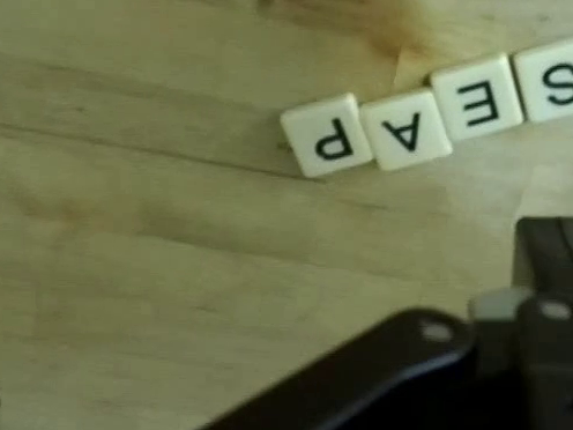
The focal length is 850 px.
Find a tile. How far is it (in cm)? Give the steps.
Position in the image: (406, 130)
Endpoints: (369, 142), (442, 118)
Apparent size = √((442 - 369)² + (142 - 118)²) = 77 px
Actual size ≈ 1.9 cm
Depth = focal length × actual size / apparent size = 850 × 1.9 / 77 = 21.0 cm
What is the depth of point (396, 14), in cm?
19.2
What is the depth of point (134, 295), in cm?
23.9
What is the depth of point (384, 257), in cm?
23.3
